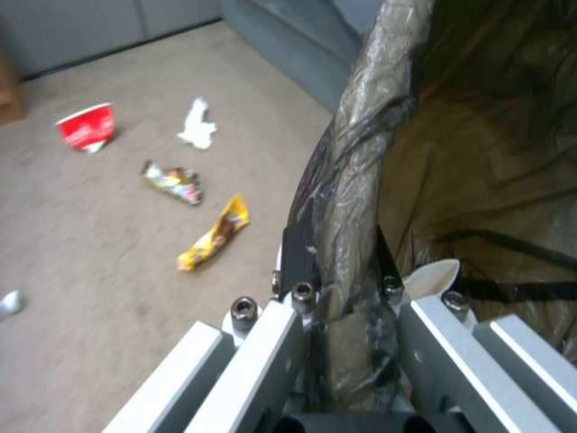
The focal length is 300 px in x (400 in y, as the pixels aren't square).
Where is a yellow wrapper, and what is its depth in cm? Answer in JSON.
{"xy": [215, 234], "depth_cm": 70.1}
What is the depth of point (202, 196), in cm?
82.2
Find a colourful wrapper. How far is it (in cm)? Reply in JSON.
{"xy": [174, 180], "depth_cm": 82.9}
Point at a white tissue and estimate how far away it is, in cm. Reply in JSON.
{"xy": [196, 125], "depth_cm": 98.6}
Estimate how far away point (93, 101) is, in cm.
116.4
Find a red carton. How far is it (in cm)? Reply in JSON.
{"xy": [87, 127], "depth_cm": 96.2}
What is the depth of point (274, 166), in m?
0.883
